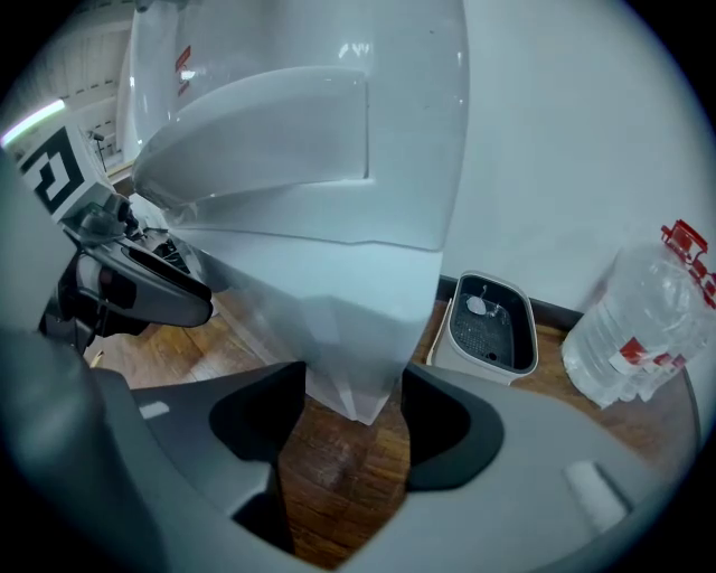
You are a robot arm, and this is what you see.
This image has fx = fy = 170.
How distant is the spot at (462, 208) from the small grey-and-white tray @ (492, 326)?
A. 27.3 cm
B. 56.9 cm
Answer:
A. 27.3 cm
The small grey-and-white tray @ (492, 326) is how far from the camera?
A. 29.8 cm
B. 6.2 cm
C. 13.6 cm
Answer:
A. 29.8 cm
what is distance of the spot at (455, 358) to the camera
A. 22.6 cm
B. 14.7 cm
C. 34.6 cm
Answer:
A. 22.6 cm
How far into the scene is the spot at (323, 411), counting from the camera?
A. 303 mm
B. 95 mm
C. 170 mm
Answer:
A. 303 mm
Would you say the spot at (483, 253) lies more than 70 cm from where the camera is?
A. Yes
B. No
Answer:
B. No
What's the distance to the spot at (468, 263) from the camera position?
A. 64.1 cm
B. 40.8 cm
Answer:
B. 40.8 cm
